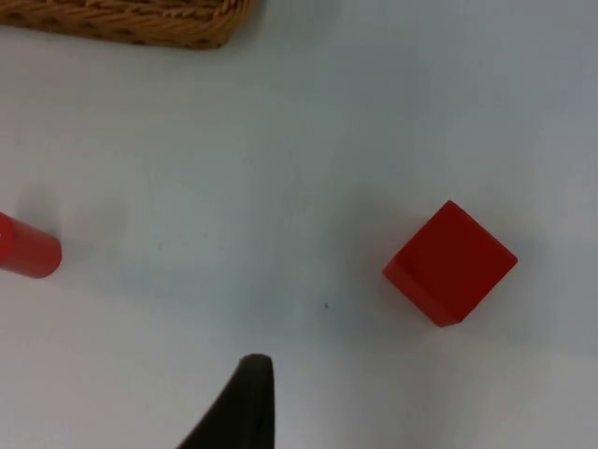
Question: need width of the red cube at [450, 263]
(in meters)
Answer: 0.061

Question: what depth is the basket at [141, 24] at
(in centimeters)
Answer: 35.2

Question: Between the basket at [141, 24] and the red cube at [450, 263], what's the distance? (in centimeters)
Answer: 23.3

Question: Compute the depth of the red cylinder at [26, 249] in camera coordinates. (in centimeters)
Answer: 32.5

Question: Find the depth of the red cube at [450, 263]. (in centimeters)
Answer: 31.0

